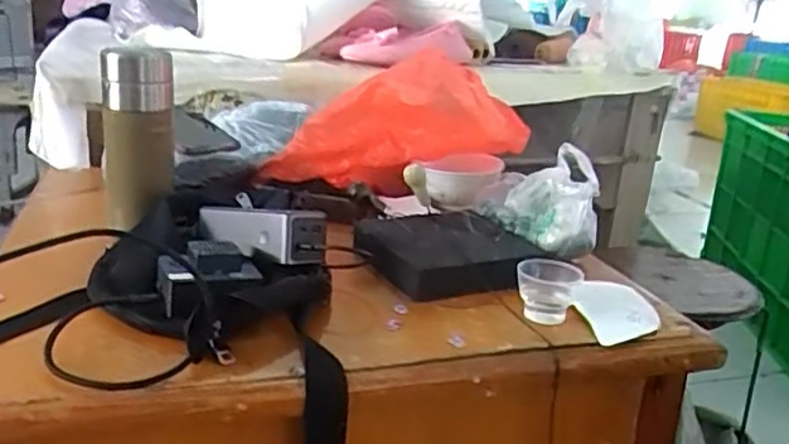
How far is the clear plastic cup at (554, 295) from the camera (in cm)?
62.6
